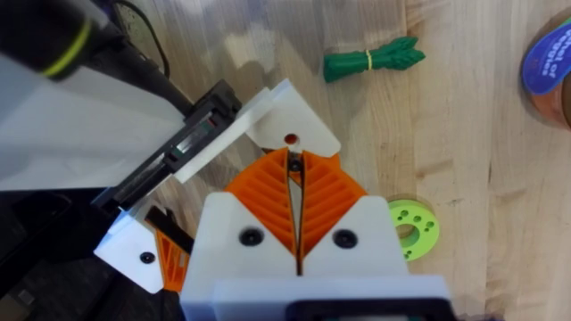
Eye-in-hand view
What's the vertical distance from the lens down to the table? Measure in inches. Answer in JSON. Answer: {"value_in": 14.2}
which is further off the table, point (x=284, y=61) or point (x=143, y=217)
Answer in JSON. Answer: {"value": "point (x=143, y=217)"}
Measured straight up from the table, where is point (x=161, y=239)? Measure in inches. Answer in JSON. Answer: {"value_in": 6.9}
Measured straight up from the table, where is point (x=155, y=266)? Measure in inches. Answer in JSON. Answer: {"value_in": 7.2}
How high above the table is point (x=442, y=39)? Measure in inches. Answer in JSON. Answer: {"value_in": 0.0}
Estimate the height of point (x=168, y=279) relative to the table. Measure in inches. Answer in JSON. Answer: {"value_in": 7.1}
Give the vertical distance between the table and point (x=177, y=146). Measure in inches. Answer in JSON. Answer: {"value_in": 7.6}
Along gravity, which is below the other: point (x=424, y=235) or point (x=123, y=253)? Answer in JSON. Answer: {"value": "point (x=424, y=235)"}
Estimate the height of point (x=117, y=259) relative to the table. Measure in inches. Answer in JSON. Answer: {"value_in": 7.4}
